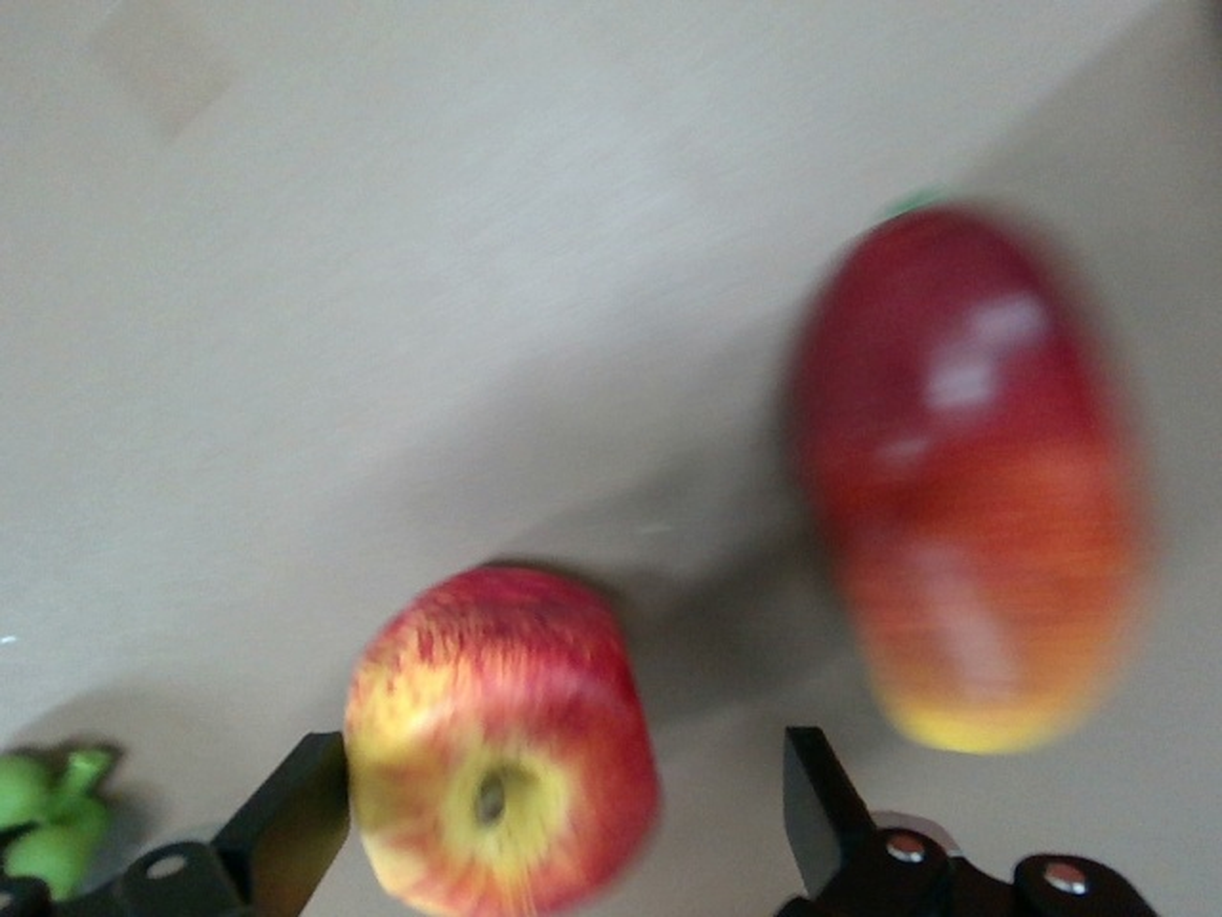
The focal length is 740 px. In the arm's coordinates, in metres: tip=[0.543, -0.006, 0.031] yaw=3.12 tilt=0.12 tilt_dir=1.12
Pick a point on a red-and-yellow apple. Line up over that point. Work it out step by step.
Red-and-yellow apple: at (501, 765)
Spot straight below the gripper: (570, 746)
Offset right in the picture ≈ -0.012 m
Offset up in the picture ≈ 0.005 m (measured parallel to the ground, though from here the point appears below the landing spot)
Picture right, in the arm's axes = (cos(yaw), sin(yaw)) = (cos(3.12), sin(3.12)) = (-1.000, 0.022)
Picture up, in the arm's axes = (-sin(yaw), cos(yaw)) = (-0.022, -1.000)
Move = offset right × picture right + offset up × picture up = -0.012 × (-1.000, 0.022) + 0.005 × (-0.022, -1.000) = (0.012, -0.005) m
Goal = tip + move = (0.543, -0.006) + (0.012, -0.005) = (0.555, -0.011) m
Length of the move = √(0.012² + (-0.005)²) = 0.013 m
Lined up before the move (within 0.02 m)? 0.013 < 0.02, so yes
